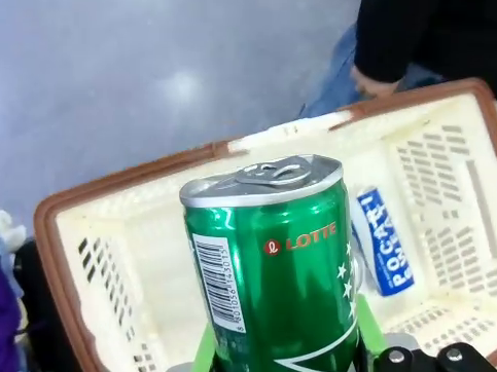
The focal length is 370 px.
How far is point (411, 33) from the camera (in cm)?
40.6
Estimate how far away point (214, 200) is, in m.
0.09
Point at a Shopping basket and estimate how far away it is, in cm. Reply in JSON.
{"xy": [475, 251], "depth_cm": 36.5}
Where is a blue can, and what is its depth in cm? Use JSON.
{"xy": [383, 242], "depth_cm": 42.1}
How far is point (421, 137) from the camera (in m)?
0.40
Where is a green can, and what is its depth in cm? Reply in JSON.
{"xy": [275, 293], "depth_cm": 9.7}
